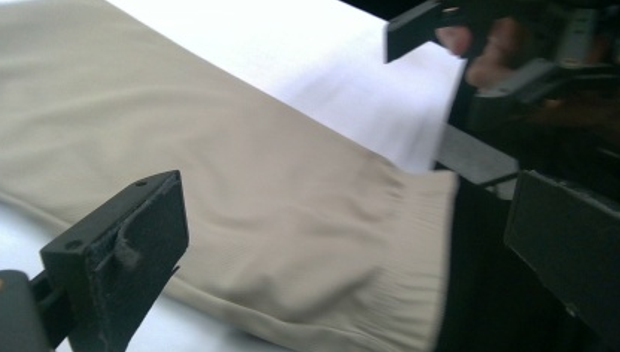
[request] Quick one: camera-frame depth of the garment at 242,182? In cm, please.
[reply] The camera is 20.6 centimeters from the garment at 242,182.
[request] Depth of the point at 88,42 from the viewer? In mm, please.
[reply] About 257 millimeters from the camera.
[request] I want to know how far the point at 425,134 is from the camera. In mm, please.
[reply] 300 millimeters, roughly.
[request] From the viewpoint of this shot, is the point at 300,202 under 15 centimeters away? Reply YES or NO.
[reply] NO
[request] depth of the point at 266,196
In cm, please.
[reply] Approximately 20.5 centimeters.
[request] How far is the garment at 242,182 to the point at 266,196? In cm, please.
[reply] Best guess: 1.8 centimeters.
